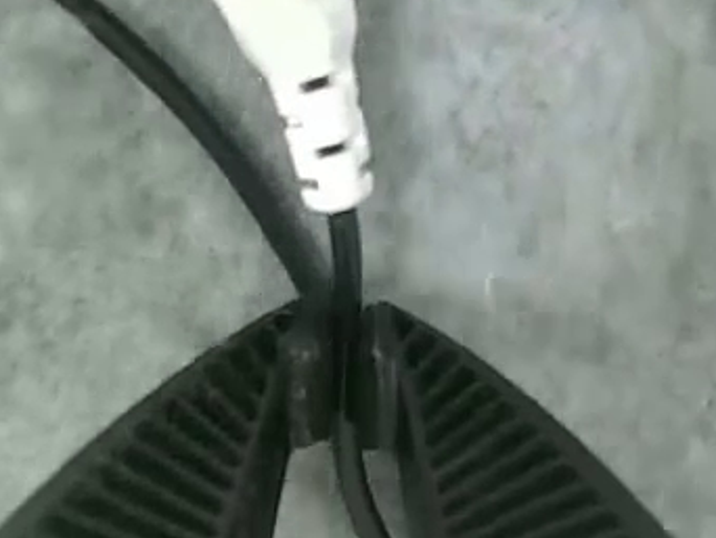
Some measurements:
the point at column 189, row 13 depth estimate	12 cm
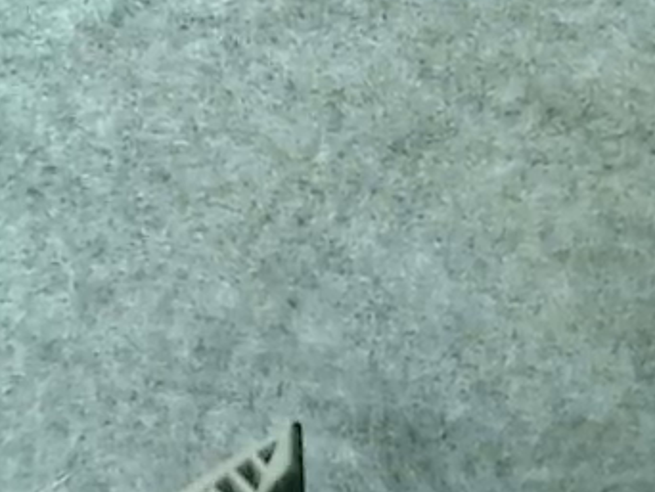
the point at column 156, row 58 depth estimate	18 cm
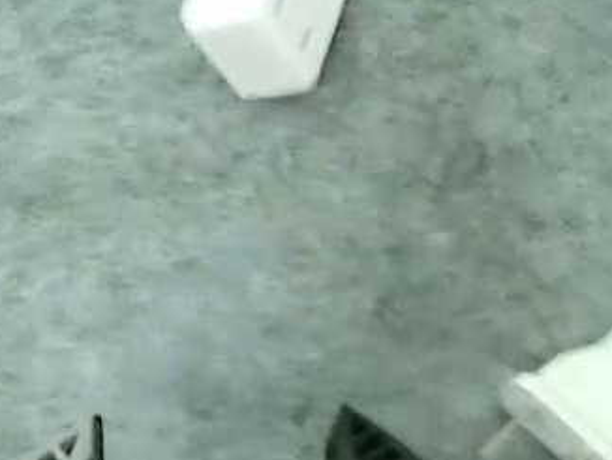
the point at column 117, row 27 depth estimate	20 cm
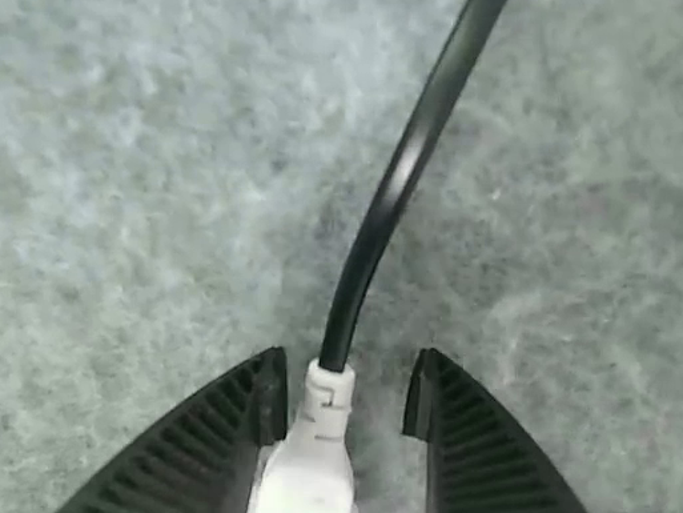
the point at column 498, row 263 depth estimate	13 cm
